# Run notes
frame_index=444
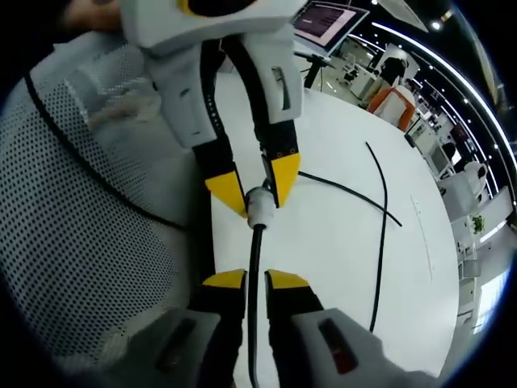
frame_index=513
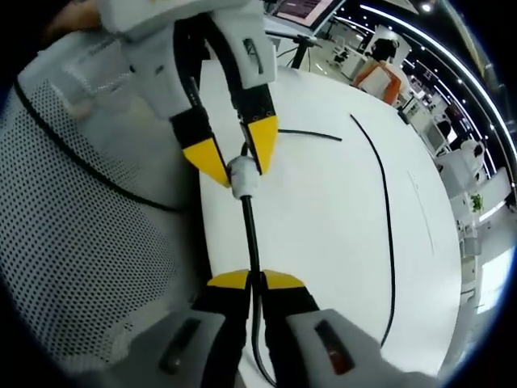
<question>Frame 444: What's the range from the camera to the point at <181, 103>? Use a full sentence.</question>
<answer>In camera coordinates, the point at <181, 103> has a depth of 7.0 cm.</answer>
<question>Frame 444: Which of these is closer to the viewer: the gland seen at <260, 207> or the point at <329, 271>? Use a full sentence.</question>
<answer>Depth-wise, of the gland seen at <260, 207> and the point at <329, 271>, the nearer is the gland seen at <260, 207>.</answer>
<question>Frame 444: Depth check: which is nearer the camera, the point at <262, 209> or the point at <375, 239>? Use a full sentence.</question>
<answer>Of the point at <375, 239> and the point at <262, 209>, the one nearer the lens is the point at <262, 209>.</answer>
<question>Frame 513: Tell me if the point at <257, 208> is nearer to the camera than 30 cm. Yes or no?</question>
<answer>Yes</answer>
